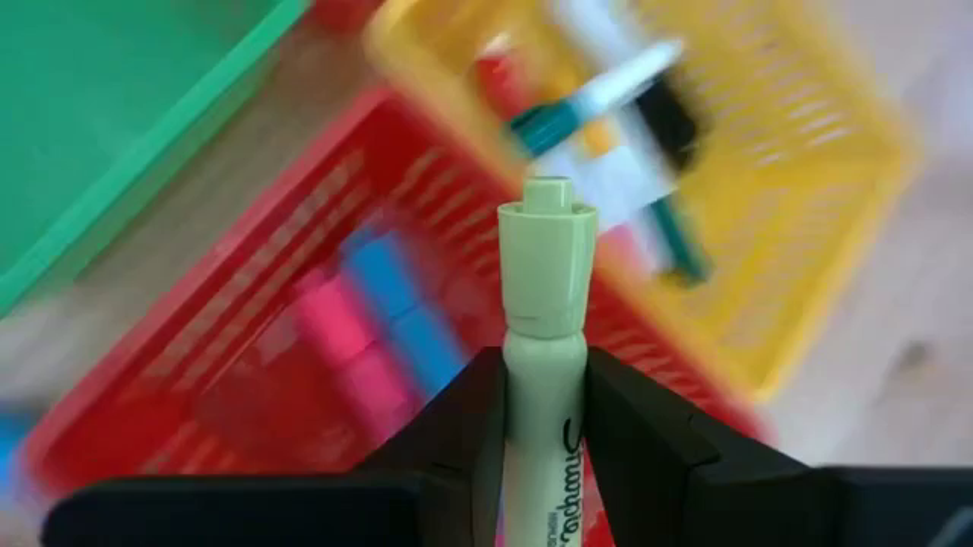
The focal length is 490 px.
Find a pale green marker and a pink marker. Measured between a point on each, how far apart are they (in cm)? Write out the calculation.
Pale green marker: at (549, 225), depth: about 7.8 cm
Pink marker: at (329, 309), depth: about 14.7 cm
Difference in the image plane: about 6.0 cm
Depth difference = 14.7 - 7.8 = 6.9 cm
Distance = sqrt(difference in the image plane^2 + depth difference^2) = sqrt(6.0^2 + 6.9^2) = 9.1 cm
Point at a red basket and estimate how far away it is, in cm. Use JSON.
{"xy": [198, 401], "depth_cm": 14.8}
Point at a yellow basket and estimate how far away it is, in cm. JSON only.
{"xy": [792, 184], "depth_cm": 19.9}
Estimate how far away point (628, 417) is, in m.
0.075
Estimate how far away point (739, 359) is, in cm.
15.4
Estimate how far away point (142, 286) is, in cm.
14.7
